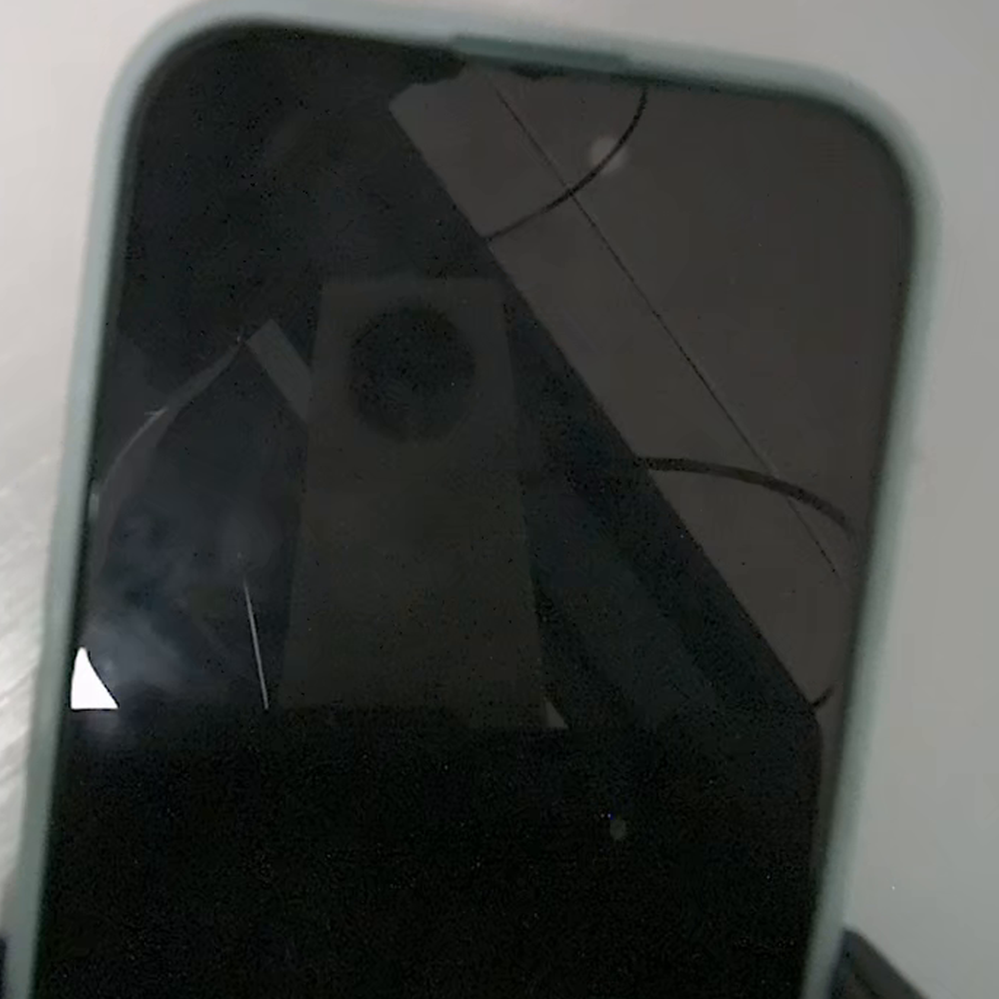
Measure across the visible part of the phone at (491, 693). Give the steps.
True size ≈ 7.8 cm
Edges: (46, 639), (857, 738)
Size in pixels = √((857 - 46)² + (738 - 639)²) = 817 px
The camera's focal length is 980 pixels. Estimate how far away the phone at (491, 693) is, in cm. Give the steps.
Depth = focal length × true size / size in pixels = 980 × 7.8 / 817 = 9.4 cm
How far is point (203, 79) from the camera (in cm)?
8.9
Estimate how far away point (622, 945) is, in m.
0.09
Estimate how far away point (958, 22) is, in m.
0.10
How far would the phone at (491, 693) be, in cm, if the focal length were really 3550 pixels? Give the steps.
Depth = focal length × true size / size in pixels = 3550 × 7.8 / 817 = 33.9 cm
